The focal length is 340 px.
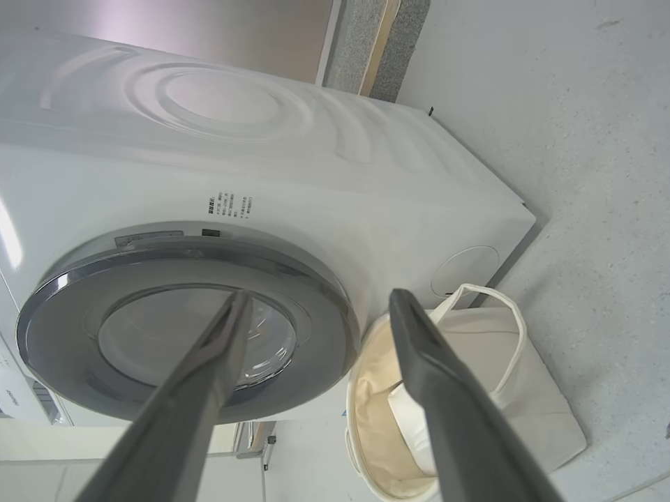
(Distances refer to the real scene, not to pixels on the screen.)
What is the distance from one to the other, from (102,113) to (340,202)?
0.310 m

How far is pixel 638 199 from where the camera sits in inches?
15.78

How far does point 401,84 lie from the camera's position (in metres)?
0.980

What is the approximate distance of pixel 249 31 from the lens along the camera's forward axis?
107.6cm

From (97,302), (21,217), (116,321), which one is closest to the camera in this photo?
(21,217)

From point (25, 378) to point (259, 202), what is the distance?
56.8 cm

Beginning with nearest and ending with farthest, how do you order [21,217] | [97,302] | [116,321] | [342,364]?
[21,217] → [97,302] → [116,321] → [342,364]

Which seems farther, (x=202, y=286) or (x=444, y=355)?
(x=202, y=286)

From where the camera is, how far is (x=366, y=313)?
58.2cm

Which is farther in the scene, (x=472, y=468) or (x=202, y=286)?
(x=202, y=286)

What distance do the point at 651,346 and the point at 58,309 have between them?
69.1 cm

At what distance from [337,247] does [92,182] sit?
29.6 centimetres

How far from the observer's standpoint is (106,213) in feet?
1.221

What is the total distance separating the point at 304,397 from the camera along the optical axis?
0.621 m

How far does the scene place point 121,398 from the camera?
58.0 cm

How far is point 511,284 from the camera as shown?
58.3 centimetres

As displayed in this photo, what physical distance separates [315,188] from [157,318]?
0.317 meters

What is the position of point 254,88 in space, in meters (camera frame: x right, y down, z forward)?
(-0.148, -0.299, 0.617)

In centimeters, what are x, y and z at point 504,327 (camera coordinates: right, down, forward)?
(24.9, 11.3, 51.2)

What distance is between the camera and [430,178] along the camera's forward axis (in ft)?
1.712

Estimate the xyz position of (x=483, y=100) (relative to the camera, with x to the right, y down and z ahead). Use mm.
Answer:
(290, -295, 675)

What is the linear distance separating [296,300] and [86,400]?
0.423m
